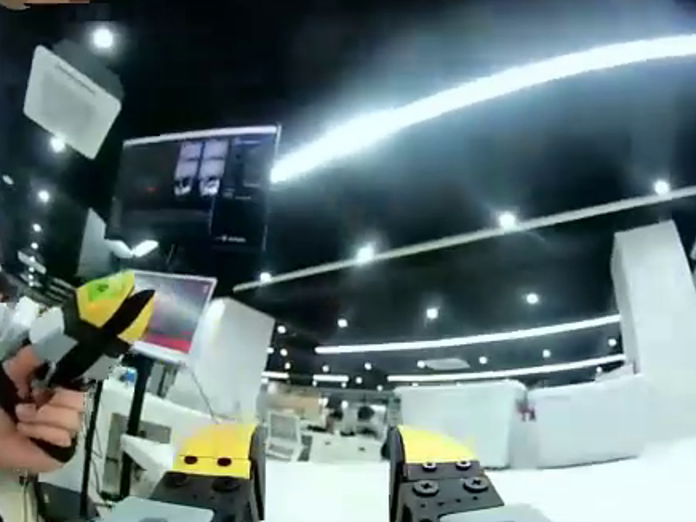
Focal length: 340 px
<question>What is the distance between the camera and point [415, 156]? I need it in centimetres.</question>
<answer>Approximately 269 centimetres.</answer>
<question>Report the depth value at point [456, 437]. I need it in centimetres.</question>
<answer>Approximately 94 centimetres.</answer>
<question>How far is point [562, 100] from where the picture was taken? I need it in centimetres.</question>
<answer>Approximately 189 centimetres.</answer>
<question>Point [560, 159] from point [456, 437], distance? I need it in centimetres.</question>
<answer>Approximately 246 centimetres.</answer>
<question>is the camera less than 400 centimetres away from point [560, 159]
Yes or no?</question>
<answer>Yes.</answer>
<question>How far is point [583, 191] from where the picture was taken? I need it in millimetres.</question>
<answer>Approximately 2560 millimetres.</answer>
